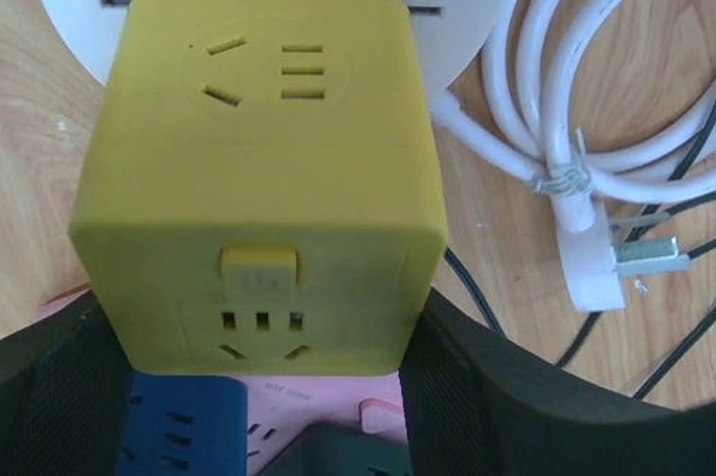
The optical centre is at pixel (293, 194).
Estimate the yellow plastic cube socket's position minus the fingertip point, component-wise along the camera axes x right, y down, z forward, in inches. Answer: (0.0, -0.6, -2.4)
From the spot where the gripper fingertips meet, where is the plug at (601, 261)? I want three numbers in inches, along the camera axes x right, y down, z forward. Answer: (4.1, 0.1, 1.8)
